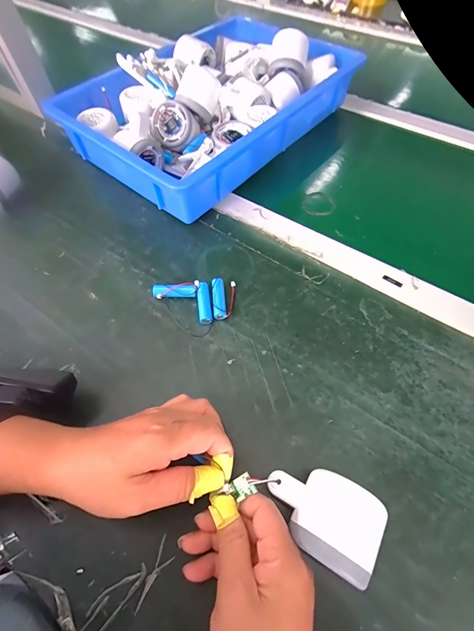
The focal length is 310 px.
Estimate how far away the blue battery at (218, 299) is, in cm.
35.0
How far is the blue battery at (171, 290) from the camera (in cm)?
35.4
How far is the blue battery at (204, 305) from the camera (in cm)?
34.6
